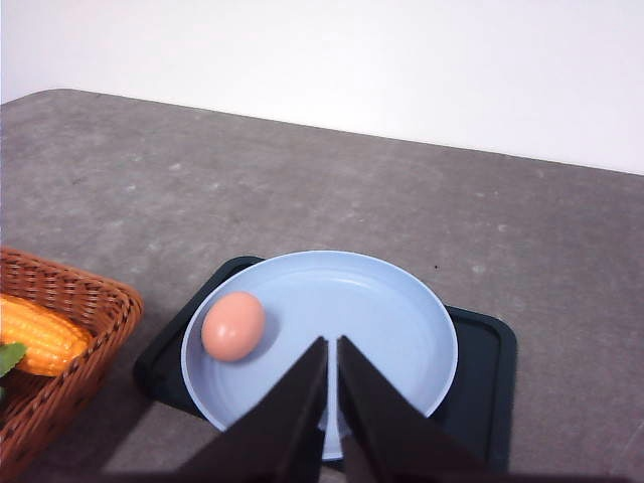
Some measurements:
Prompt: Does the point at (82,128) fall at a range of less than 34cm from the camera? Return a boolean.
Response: false

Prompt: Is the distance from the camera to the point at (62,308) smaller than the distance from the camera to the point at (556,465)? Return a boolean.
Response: false

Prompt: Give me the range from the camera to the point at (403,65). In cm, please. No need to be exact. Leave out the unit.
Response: 65

